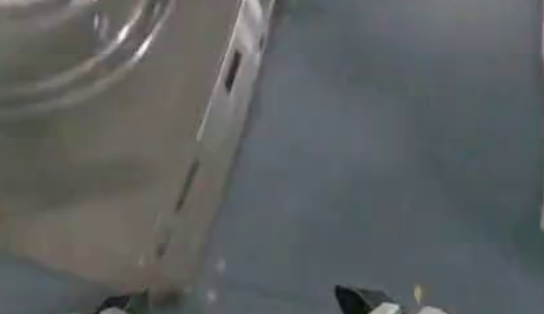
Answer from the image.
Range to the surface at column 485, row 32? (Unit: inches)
23.3 inches
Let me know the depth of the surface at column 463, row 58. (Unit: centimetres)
58.8 centimetres
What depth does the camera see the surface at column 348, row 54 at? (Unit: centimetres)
64.5 centimetres
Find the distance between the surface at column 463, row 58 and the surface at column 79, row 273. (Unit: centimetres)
53.3 centimetres
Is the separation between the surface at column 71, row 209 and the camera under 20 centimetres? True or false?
false
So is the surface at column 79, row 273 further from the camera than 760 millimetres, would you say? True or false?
false
